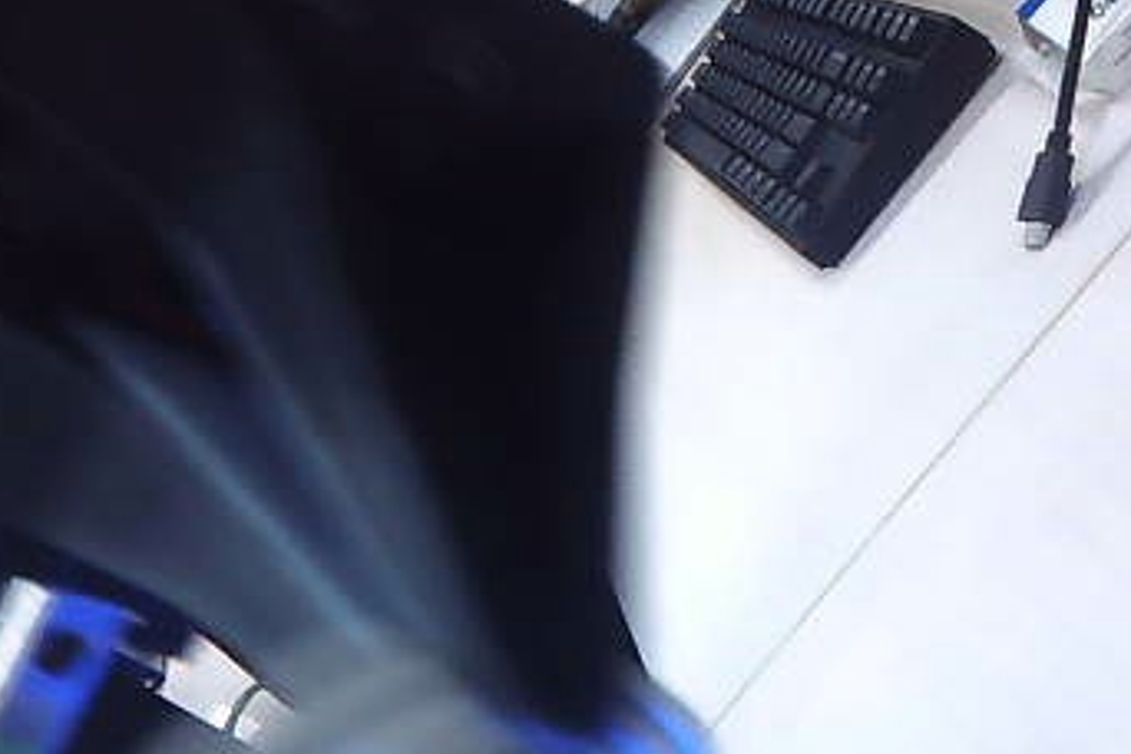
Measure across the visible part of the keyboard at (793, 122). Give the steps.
True size ~ 13.8 cm
Opposite edges: (733, 199), (887, 5)
Size in the image = sqrt((887 - 733)**2 + (199 - 5)**2) = 248 px
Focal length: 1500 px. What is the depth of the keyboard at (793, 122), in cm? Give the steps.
Distance from the camera = focal length * true size / size in the image = 1500 * 13.8 / 248 = 83.5 cm
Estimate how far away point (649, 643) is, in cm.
72.1
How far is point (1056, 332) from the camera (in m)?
0.58
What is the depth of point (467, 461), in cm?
11.1
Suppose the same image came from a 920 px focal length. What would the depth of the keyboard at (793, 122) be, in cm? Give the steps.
Distance from the camera = focal length * true size / size in the image = 920 * 13.8 / 248 = 51.2 cm
